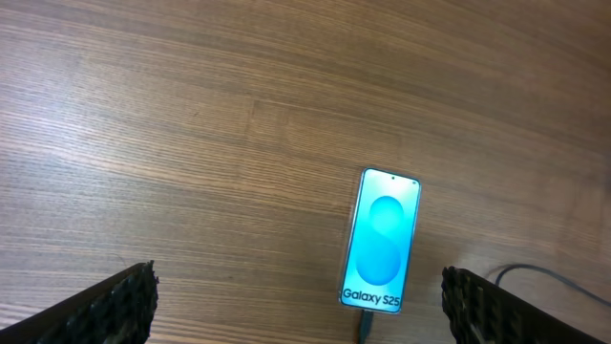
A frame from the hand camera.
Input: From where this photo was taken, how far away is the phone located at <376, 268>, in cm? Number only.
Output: 32.6
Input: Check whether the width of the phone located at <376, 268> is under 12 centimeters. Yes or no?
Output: Yes
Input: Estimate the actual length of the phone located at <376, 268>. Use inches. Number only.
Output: 5.7
